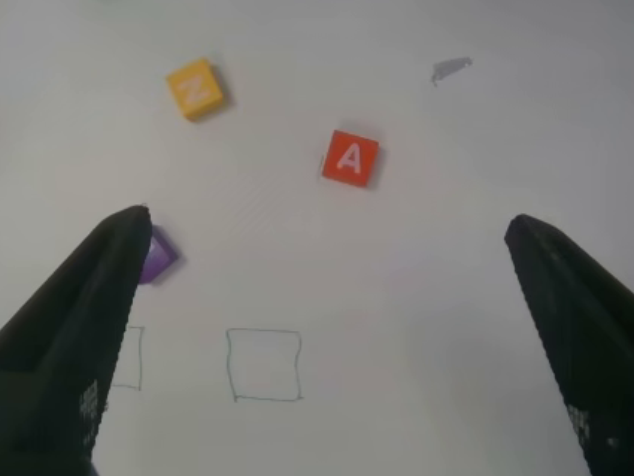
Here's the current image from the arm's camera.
From the camera, how far is the spot at x=76, y=103?
=> 333 mm
So is the spot at x=500, y=227 further from the camera than 640 mm, would you say? Return a boolean.
=> false
what is distance between the spot at x=84, y=173 and the spot at x=300, y=99
=> 160 mm
How far is the spot at x=300, y=99 from where the picture was taken?
=> 330 mm
Can you tell how far the spot at x=84, y=173 is from the camera?
=> 332 mm
Less than 100 mm between the lens and the spot at x=179, y=61? Return a boolean.
=> false
